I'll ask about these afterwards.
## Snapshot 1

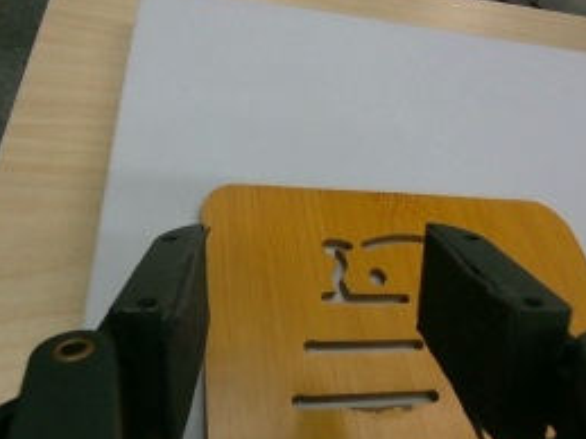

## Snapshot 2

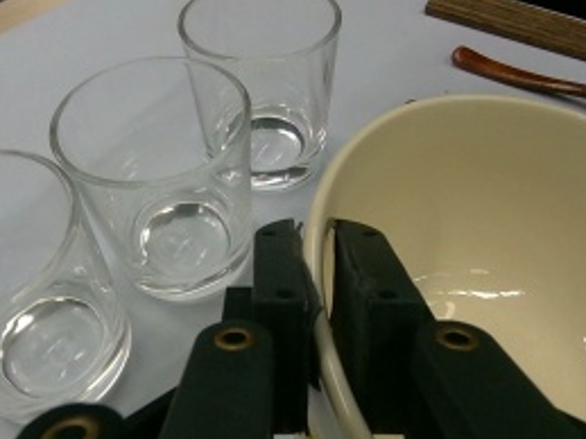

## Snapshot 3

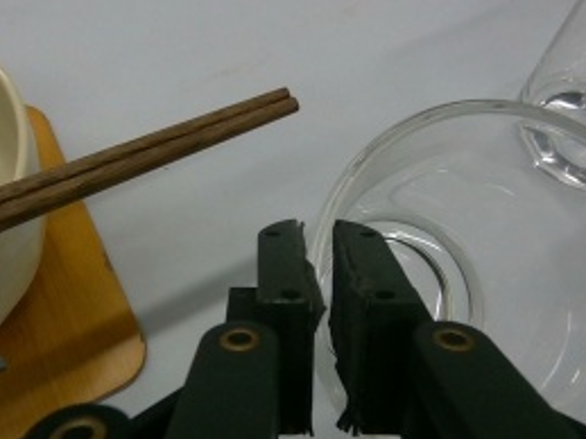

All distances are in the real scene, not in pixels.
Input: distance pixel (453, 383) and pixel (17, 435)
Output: 15.8 cm
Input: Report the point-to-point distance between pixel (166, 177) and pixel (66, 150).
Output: 4.8 cm
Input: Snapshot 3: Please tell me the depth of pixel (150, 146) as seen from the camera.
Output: 13.2 cm
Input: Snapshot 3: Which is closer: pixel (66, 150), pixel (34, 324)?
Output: Pixel (34, 324)
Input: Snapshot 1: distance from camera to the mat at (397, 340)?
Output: 14.4 cm
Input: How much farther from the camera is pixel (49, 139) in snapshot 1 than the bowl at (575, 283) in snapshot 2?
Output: 4.4 cm
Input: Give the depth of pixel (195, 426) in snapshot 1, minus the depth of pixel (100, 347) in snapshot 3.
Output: -5.5 cm
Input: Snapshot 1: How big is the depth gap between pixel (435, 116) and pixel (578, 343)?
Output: 15.4 cm
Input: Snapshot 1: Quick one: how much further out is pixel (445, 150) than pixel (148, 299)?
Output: 13.7 cm
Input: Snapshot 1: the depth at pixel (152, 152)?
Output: 17.1 cm
